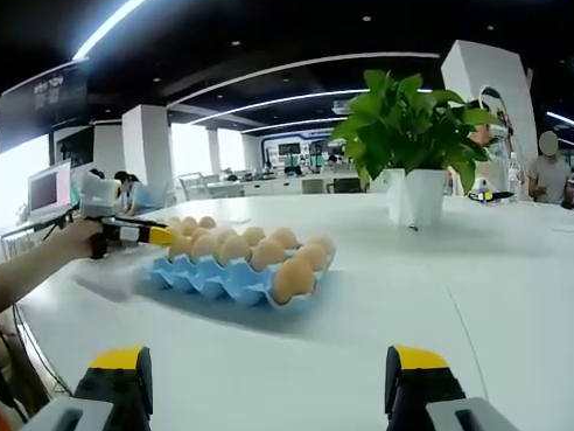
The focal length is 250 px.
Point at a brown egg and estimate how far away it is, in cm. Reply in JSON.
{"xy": [268, 252], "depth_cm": 27.6}
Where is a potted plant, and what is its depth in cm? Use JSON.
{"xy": [406, 132], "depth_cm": 40.0}
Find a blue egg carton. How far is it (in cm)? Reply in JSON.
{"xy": [232, 278], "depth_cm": 26.7}
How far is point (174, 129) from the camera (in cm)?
493.2
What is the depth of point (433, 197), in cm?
44.9
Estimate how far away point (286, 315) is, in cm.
23.4
